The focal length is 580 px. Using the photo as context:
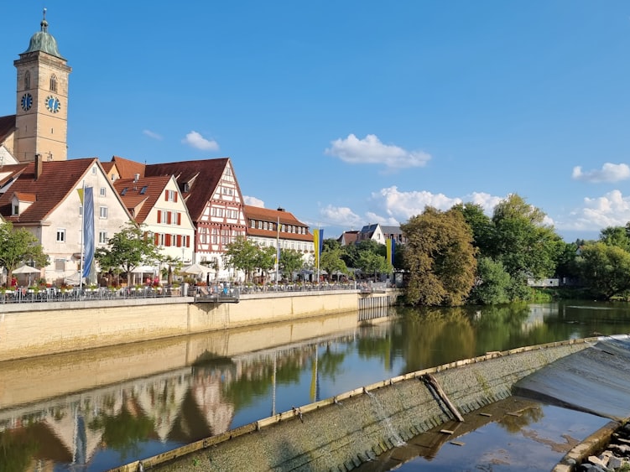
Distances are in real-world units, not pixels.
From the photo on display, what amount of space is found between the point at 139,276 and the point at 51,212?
8.78 meters

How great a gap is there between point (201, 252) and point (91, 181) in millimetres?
17633

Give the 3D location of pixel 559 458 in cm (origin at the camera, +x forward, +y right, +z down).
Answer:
(1963, 828, 754)

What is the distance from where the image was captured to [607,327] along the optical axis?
5239 centimetres

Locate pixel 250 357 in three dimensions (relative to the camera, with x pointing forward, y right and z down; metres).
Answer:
(34.24, -3.80, 7.17)

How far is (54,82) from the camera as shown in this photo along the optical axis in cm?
7285

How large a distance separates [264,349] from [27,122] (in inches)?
1996

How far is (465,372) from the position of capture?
85.5 ft

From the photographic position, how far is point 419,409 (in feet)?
72.0

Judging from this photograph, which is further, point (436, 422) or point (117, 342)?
point (117, 342)

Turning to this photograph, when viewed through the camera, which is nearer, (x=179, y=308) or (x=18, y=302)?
(x=18, y=302)

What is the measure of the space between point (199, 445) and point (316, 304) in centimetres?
4249

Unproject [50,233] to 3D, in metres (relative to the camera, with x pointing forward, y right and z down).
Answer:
(41.44, -18.79, -0.17)

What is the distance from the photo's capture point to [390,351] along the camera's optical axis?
3815cm

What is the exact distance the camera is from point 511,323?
56592 millimetres

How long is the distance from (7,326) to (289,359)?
49.2ft

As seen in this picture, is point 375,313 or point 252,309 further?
point 375,313

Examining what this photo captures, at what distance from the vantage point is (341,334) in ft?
153

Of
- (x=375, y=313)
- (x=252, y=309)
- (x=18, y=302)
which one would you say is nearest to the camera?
(x=18, y=302)

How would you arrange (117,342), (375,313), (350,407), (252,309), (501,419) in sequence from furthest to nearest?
1. (375,313)
2. (252,309)
3. (117,342)
4. (501,419)
5. (350,407)

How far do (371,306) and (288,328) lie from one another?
21.7 m

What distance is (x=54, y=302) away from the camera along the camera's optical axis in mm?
30402

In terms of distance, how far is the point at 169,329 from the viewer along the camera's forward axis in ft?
125
